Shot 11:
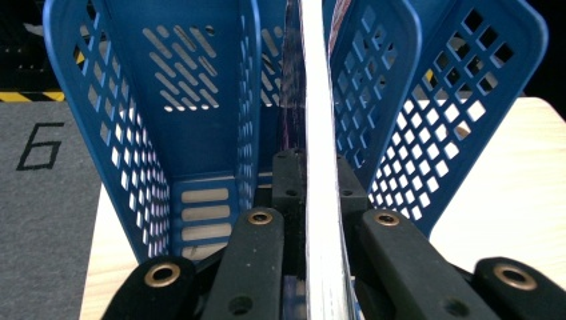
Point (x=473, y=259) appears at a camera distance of 0.378 metres.
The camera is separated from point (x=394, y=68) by 0.169 metres.
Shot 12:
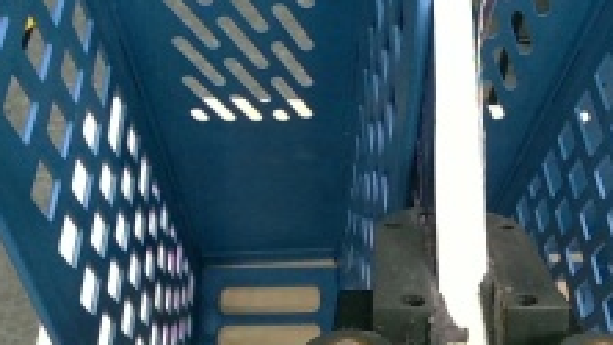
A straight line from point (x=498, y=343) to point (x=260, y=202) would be 0.246 metres long.
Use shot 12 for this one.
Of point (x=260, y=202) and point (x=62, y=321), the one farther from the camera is point (x=260, y=202).
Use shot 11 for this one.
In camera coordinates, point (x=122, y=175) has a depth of 0.184 metres.
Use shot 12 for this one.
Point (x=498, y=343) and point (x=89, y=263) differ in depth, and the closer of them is point (x=498, y=343).
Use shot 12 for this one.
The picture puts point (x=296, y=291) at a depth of 0.363 metres.
